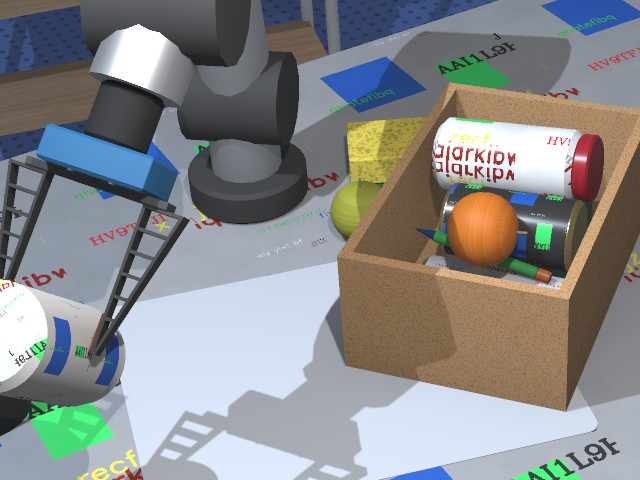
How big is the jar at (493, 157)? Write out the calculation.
True span ≈ 15.5 cm
Edges: (432, 151), (602, 168)
Apparent span = √((602 - 432)² + (168 - 151)²) = 171 px
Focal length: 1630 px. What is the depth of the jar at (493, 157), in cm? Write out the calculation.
Distance = focal length · true span / apparent span = 1630 · 15.5 / 171 = 147.7 cm
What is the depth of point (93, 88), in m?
2.717
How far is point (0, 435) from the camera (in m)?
1.397
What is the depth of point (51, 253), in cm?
161.3
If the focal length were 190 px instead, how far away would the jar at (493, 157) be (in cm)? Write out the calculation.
Distance = focal length · true span / apparent span = 190 · 15.5 / 171 = 17.2 cm
